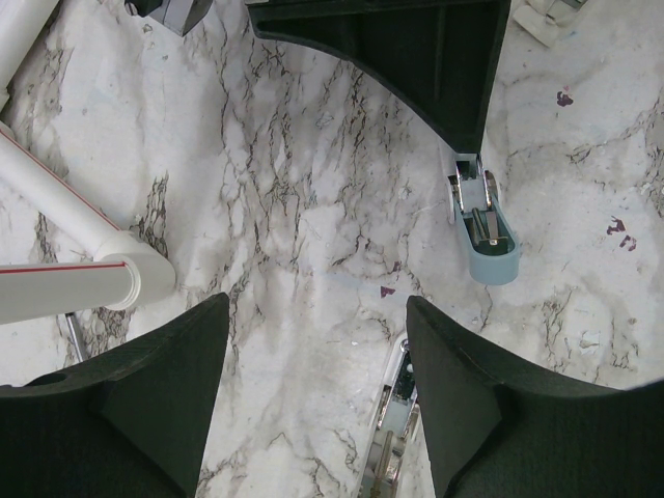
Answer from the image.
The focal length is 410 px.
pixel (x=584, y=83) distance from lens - 231 mm
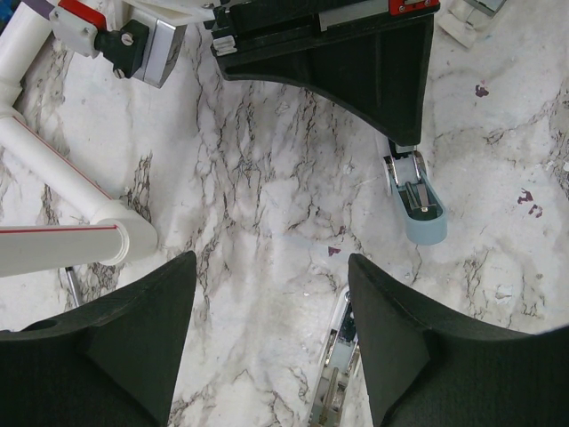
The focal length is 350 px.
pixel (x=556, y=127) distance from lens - 231 mm
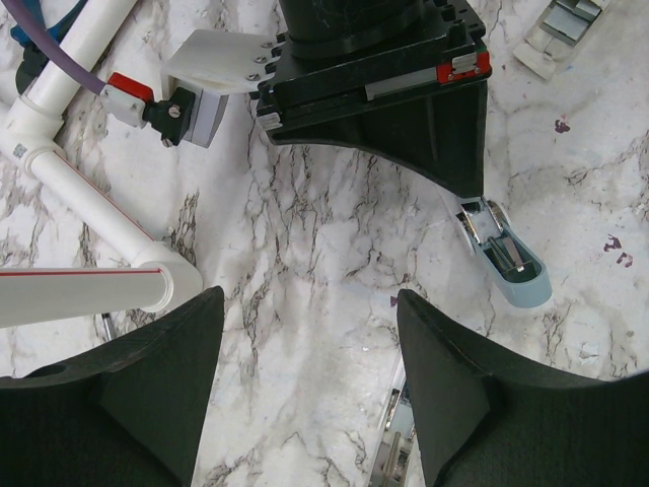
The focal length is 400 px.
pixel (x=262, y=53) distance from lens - 191 mm
